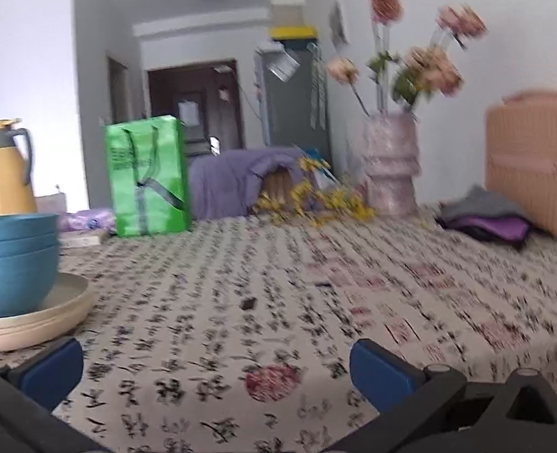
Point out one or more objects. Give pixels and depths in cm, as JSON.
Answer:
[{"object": "green bag", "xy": [149, 176], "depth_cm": 93.9}, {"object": "vase", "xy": [390, 165], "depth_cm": 92.9}, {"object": "pink case", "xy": [550, 165], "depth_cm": 61.2}]

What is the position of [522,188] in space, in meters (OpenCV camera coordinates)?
(0.492, -0.079, 0.714)

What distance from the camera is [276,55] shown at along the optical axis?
3.43m

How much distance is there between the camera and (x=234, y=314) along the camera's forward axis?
43.8 cm

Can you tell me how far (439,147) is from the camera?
1453 mm

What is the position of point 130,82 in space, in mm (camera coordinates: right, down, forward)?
(-1739, -1768, 4537)

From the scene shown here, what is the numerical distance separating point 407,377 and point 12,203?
90.7 centimetres

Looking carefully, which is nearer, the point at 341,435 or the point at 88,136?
the point at 341,435

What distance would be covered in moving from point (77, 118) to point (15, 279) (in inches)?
120.61

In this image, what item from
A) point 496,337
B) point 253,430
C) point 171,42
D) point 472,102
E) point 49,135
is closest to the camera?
point 253,430

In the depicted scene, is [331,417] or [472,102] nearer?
[331,417]

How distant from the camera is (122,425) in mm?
293

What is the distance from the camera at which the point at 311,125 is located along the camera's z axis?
356.6cm

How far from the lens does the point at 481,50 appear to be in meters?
1.01

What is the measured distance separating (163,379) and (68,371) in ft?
0.71

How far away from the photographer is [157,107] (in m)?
5.21

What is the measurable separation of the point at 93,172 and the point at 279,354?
3.35m

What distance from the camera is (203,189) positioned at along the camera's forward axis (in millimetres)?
1624
